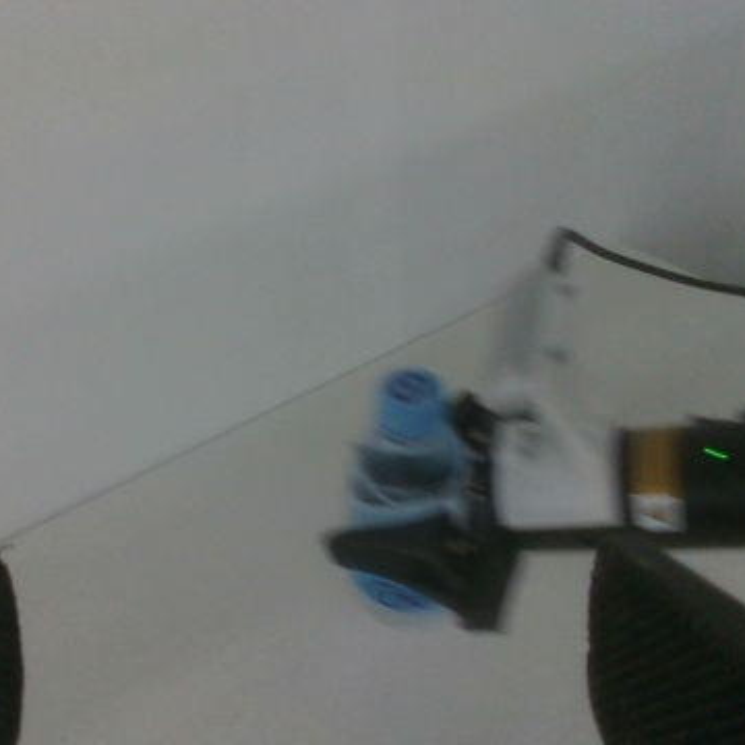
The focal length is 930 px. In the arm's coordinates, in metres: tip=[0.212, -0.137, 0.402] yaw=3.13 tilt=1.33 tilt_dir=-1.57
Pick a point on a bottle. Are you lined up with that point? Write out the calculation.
Bottle: pixel (402, 481)
Spot straight below the gripper: below the image
Offset right in the image ~ 0.038 m
Offset up in the image ~ 0.245 m
Image right, in the arm's axes = (cos(yaw), sin(yaw)) = (cos(3.13), sin(3.13)) = (-1.000, 0.012)
Image up, in the arm's axes = (-sin(yaw), cos(yaw)) = (-0.012, -1.000)
Move = offset right * image right + offset up * image up = 0.038 * (-1.000, 0.012) + 0.245 * (-0.012, -1.000) = (-0.041, -0.245) m
New position = tip + move = (0.212, -0.137) + (-0.041, -0.245) = (0.171, -0.382) m
Length of the move = sqrt((-0.041)**2 + (-0.245)**2) = 0.248 m
Lined up (within 0.02 m)? 0.248 >= 0.02, so no
